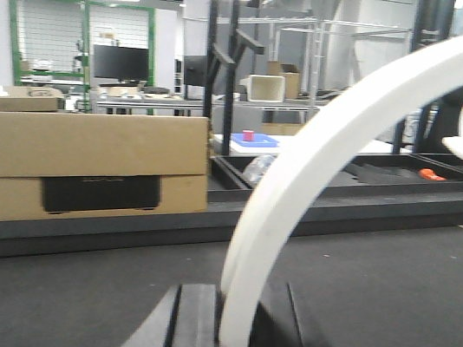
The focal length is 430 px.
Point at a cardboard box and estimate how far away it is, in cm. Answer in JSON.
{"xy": [49, 165], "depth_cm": 90.6}
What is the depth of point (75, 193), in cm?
93.6
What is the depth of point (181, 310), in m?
0.096
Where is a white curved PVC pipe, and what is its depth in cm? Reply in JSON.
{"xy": [423, 75], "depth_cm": 8.3}
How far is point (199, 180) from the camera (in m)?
1.009
